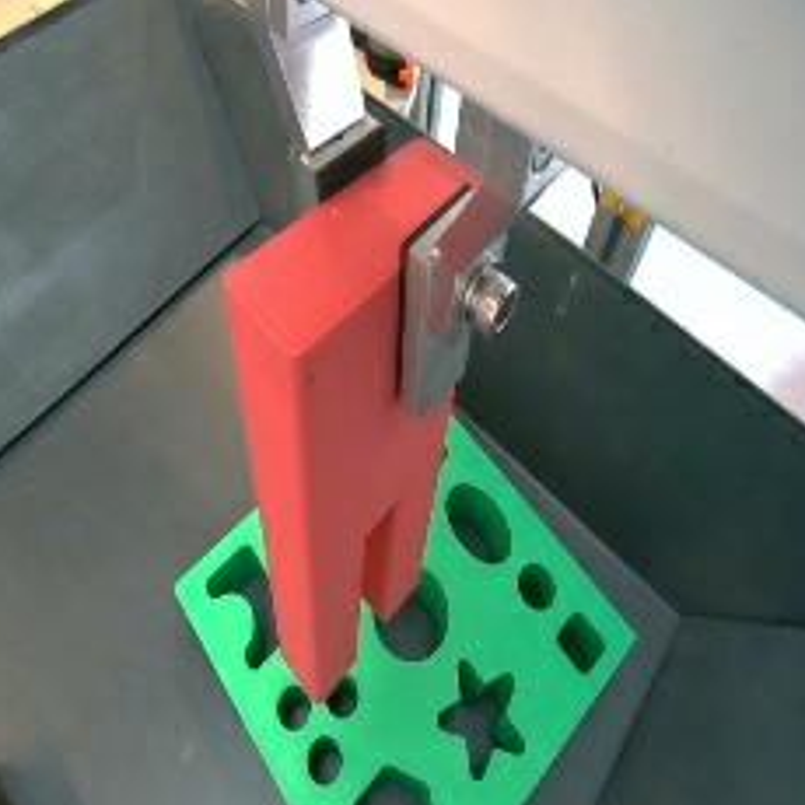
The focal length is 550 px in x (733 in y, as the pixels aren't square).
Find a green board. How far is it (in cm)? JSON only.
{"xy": [505, 649], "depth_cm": 36.9}
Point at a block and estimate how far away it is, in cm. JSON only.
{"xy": [344, 477], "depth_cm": 15.4}
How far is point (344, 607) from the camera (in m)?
0.206
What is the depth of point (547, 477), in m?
0.471
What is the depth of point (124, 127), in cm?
51.8
